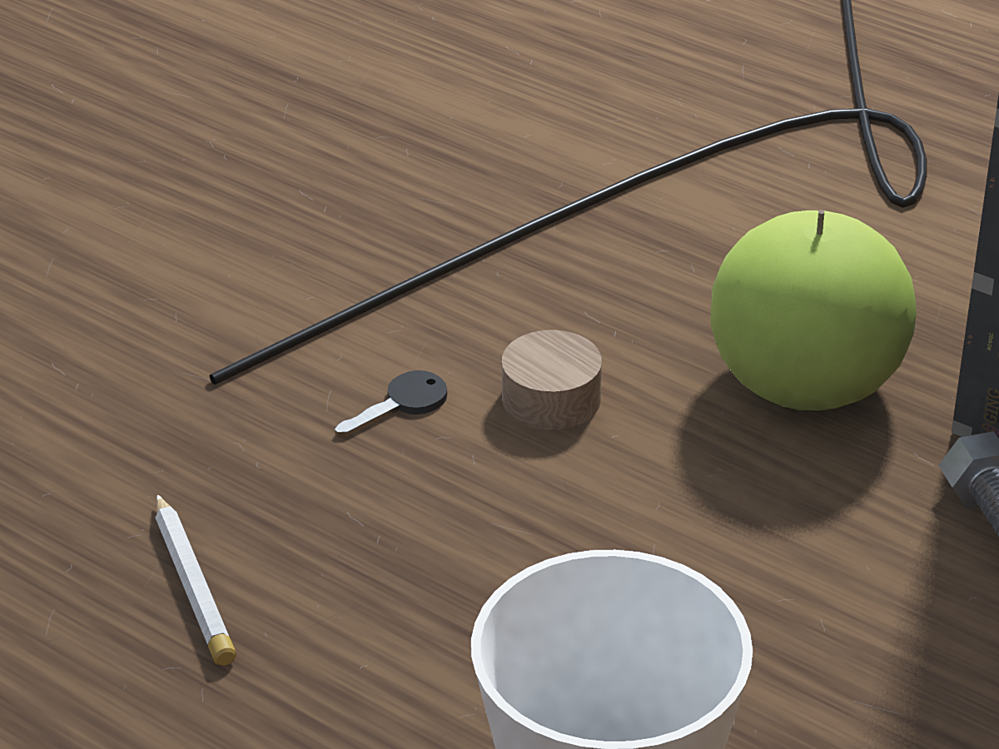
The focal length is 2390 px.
From where this photo was taken, how far away is the key located at x=401, y=398 in metres? 0.979 metres
what is the distance from camera to the spot at x=907, y=198 minus the distance to the pencil located at x=195, y=584
(in metres) 0.202 metres
What's the z-distance of the cylinder located at x=551, y=379 from the camera in metres? 0.961 metres
What is the depth value of the spot at x=166, y=66 in metres? 1.195 metres
From the camera's point of view, is the spot at x=612, y=55 or the spot at x=757, y=351 farther away? the spot at x=612, y=55
